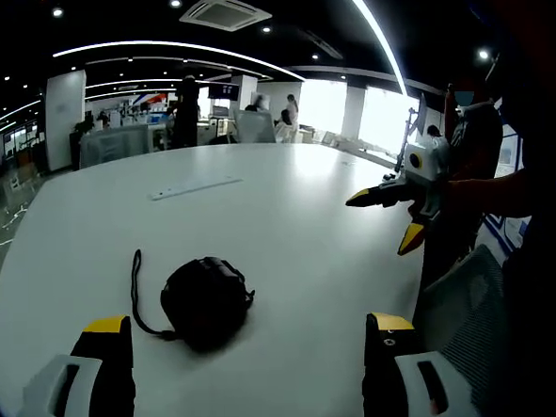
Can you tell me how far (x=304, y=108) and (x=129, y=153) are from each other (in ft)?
18.618

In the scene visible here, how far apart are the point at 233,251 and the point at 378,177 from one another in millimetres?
1053

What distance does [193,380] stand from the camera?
0.407 feet

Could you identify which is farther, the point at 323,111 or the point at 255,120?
the point at 323,111

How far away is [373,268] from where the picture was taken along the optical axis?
12.87 inches

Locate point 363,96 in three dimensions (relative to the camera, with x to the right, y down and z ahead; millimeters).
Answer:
(2338, -2980, 4376)

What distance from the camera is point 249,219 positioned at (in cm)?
41.2

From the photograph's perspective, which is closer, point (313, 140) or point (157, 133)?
point (157, 133)

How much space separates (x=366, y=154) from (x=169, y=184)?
132.05 inches

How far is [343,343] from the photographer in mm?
191

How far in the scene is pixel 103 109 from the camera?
3.605m

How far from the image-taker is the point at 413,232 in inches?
8.17

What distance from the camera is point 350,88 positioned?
4.528m

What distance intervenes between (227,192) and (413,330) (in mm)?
503

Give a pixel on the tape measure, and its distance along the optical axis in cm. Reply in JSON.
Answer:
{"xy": [205, 301], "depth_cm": 14.7}

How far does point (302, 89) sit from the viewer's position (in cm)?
541.5

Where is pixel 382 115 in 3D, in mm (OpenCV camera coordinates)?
(2709, -2383, 4210)

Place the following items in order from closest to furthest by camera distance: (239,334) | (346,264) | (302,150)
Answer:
(239,334) < (346,264) < (302,150)
